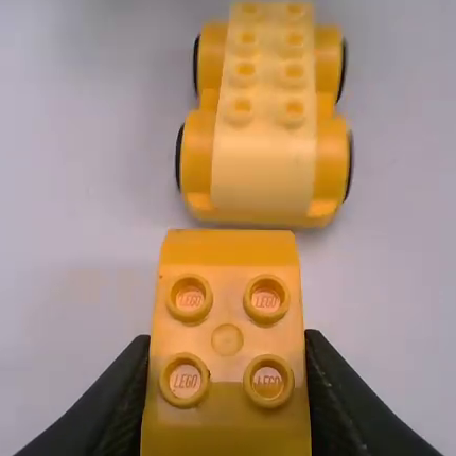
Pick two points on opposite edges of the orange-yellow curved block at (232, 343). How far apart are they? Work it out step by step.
True span ~ 3.1 cm
Edge pixels: (151, 343), (303, 343)
Span in pixels = 303 - 151 = 152 px
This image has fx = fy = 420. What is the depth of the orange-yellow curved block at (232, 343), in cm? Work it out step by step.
Distance = focal length * true span / span in pixels = 420 * 3.1 / 152 = 8.6 cm
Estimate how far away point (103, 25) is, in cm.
21.3
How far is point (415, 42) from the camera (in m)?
0.199
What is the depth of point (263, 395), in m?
0.080
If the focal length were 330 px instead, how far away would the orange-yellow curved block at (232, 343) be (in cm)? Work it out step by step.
Distance = focal length * true span / span in pixels = 330 * 3.1 / 152 = 6.7 cm
